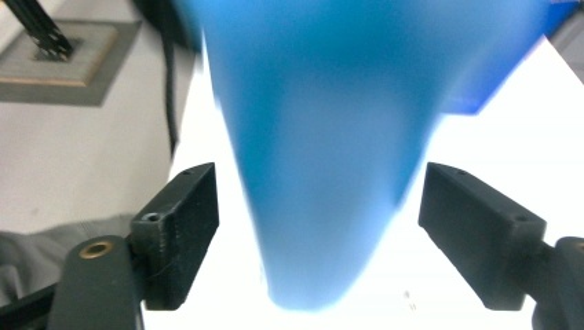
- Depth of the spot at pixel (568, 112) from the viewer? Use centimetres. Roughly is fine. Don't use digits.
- Forty centimetres.
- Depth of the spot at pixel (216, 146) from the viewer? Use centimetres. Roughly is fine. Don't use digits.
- Thirty-five centimetres.
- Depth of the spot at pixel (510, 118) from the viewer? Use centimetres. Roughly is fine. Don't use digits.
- Thirty-nine centimetres.
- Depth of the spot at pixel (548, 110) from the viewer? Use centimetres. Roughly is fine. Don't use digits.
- Forty centimetres.
